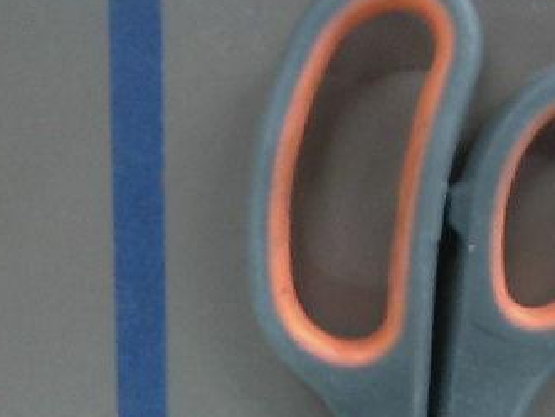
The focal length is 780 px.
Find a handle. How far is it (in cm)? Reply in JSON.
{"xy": [370, 377], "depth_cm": 13.7}
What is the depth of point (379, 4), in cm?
13.5
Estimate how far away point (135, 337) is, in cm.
15.3
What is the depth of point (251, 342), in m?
0.152
